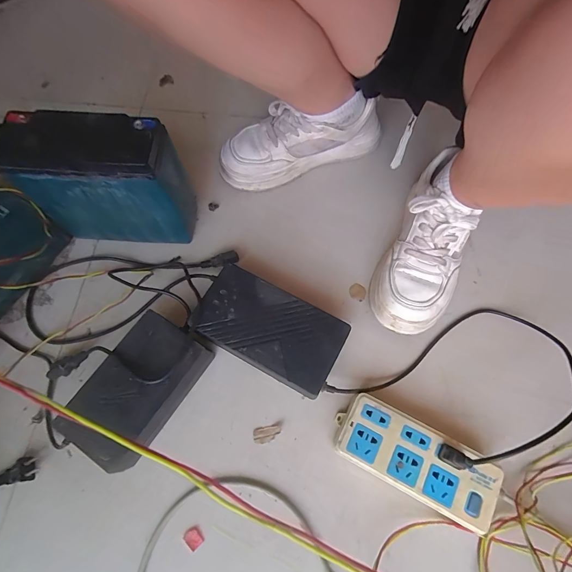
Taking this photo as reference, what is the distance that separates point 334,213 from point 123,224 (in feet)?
1.038

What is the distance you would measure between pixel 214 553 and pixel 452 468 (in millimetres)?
285

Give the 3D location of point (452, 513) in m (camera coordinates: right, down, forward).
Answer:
(0.179, 0.245, 0.340)

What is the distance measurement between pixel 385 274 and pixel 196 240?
283 millimetres

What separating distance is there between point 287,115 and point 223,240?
0.203m

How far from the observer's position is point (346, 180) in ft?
1.820

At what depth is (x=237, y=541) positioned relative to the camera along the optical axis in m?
0.363

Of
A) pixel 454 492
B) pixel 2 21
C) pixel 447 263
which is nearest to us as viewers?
pixel 454 492

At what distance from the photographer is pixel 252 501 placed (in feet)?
1.239

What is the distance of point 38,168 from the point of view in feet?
1.176

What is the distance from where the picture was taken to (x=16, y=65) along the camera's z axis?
1.836 ft

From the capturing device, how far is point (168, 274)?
48.2 centimetres

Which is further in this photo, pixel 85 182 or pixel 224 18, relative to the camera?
pixel 85 182

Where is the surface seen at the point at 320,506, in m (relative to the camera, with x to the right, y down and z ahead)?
(0.041, 0.259, 0.374)

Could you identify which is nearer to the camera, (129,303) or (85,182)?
(85,182)

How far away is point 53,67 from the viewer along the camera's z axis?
62.6 centimetres

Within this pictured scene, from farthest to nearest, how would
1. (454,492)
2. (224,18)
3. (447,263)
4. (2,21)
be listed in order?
(2,21) → (447,263) → (454,492) → (224,18)

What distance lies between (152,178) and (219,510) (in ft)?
1.271

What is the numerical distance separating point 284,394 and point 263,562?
0.181 meters

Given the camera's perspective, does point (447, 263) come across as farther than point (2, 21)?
No

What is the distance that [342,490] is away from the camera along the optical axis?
38.0 centimetres

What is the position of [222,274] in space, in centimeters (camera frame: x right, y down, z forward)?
(-8.0, -1.3, 42.3)

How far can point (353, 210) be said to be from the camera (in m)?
0.546
